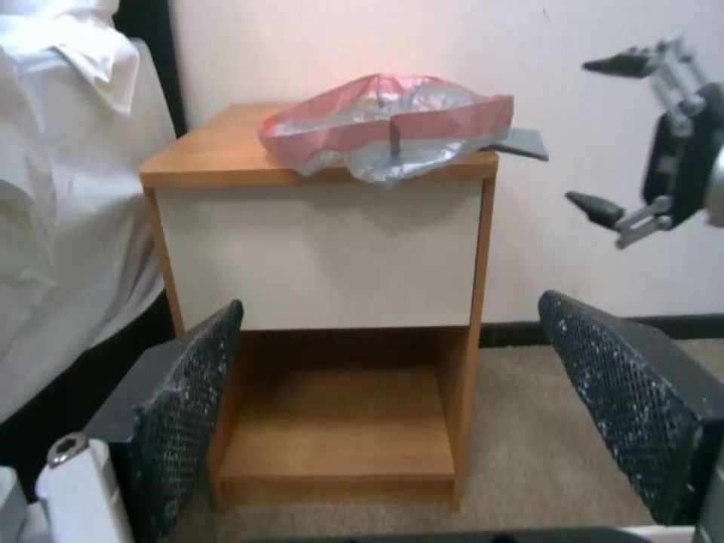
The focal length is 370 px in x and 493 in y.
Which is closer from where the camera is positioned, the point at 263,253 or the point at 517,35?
the point at 263,253

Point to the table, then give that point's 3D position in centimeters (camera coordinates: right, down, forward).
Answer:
(325, 250), at (-4.4, -2.5, 44.7)

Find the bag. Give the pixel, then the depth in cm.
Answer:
(384, 127), 33.5 cm

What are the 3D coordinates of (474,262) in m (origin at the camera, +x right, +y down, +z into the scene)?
(0.138, -0.014, 0.451)

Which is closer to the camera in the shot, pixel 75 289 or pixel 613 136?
pixel 75 289

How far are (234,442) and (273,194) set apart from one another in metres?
0.376

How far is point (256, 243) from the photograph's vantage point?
1.458 feet

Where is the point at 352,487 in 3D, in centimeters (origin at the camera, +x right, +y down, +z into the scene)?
(-1.5, 26.5, 62.0)

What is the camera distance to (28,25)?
417mm

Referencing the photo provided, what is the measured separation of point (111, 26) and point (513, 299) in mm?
857

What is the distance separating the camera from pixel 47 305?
0.357 metres

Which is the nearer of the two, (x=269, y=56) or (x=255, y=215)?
(x=255, y=215)

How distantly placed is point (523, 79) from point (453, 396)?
1.509ft

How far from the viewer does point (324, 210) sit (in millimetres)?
428

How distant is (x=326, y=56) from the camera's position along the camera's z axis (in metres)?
0.671

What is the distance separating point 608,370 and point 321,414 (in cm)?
62.1

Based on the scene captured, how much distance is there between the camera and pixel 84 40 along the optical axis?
1.456ft

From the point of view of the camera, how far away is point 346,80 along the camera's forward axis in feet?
2.246

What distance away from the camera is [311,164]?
36.2 centimetres
